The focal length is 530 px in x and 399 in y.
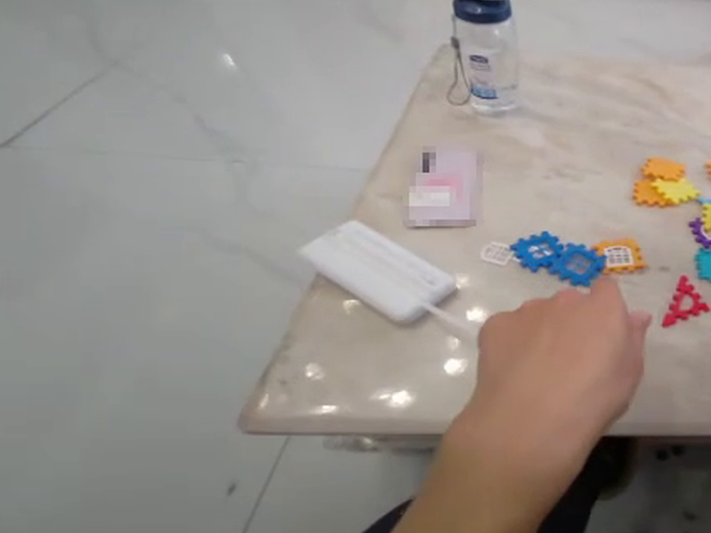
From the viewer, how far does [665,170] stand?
22.94 inches

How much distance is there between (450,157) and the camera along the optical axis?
2.215ft

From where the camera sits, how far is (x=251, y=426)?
57.3cm

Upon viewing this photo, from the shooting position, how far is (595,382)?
0.838 feet

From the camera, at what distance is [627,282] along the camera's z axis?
533mm

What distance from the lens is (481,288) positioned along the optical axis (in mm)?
571

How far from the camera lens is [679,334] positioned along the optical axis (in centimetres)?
49.1

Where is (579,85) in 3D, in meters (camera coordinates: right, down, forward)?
(0.285, -0.345, 0.719)

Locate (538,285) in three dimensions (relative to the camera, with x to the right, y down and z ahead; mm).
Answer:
(167, 36, 556)

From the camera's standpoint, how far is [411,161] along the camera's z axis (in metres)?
0.685

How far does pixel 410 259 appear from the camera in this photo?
0.589 meters
